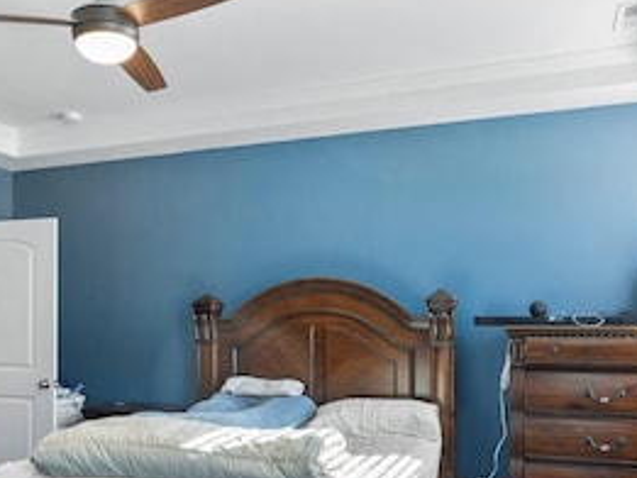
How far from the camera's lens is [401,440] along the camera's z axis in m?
3.49

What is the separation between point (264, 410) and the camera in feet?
11.9

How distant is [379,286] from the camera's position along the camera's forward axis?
4.49 meters

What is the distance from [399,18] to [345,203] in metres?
1.38

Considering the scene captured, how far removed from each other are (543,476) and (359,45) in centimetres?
239

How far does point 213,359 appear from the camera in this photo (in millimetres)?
4448

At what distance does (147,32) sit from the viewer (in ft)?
11.7

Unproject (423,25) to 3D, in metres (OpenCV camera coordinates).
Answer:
(0.48, -0.99, 3.61)

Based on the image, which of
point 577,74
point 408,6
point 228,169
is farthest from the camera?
point 228,169

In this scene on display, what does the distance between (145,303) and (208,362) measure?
2.81 feet

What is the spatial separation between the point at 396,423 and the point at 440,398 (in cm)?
38

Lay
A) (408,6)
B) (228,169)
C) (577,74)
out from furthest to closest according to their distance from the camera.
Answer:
(228,169)
(577,74)
(408,6)

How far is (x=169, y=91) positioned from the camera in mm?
4412

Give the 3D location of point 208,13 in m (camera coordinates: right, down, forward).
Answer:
(-0.52, -1.02, 3.37)

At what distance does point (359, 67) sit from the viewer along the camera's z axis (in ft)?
13.5

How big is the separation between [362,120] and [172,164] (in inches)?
57.3

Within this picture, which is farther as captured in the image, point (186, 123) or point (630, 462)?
point (186, 123)

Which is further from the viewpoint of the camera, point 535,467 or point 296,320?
point 296,320

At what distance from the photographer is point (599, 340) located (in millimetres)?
3627

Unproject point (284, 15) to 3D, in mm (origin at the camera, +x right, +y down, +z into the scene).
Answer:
(-179, -1014, 3440)

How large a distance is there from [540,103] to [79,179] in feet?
10.7

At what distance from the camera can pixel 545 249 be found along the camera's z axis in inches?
168
